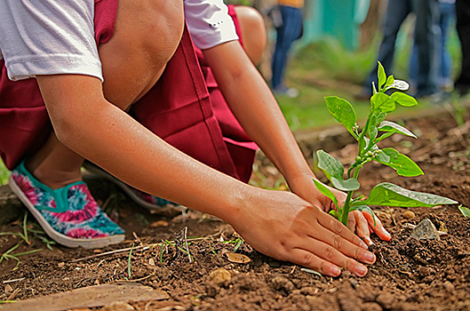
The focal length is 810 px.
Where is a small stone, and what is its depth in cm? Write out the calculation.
Location: (425, 231)
Edge pixels: (411, 232), (436, 230)
Apparent size = sqrt((436 - 411)^2 + (232 - 230)^2) = 25 px
Physical size: about 3.3 cm
Distance from the camera = focal length * physical size / apparent size = 810 * 3.3 / 25 = 106.9 cm
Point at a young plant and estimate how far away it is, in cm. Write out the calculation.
Location: (374, 153)
Edge pixels: (372, 215), (379, 62)
Apparent size = sqrt((379 - 372)^2 + (215 - 62)^2) = 153 px
Physical size: about 18.8 cm
Distance from the camera = focal length * physical size / apparent size = 810 * 18.8 / 153 = 99.5 cm
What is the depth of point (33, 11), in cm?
100.3
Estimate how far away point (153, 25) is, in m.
1.14
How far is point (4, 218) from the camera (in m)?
1.39
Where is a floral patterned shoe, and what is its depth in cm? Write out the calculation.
Location: (66, 211)
Edge pixels: (10, 177), (116, 243)
Apparent size = sqrt((116 - 10)^2 + (243 - 177)^2) = 125 px
Physical size: about 20.4 cm
Distance from the camera = focal length * physical size / apparent size = 810 * 20.4 / 125 = 132.2 cm
